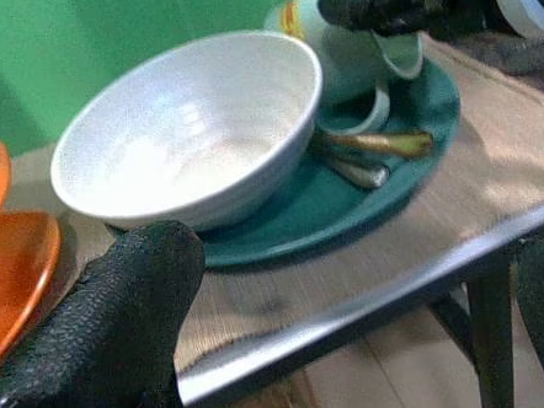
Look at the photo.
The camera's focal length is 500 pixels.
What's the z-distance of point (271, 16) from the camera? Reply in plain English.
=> The distance between the lens and point (271, 16) is 32.2 centimetres.
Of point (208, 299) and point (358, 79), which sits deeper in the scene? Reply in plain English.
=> When point (208, 299) and point (358, 79) are compared by camera distance, the farther is point (358, 79).
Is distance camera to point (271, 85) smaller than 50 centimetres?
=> yes
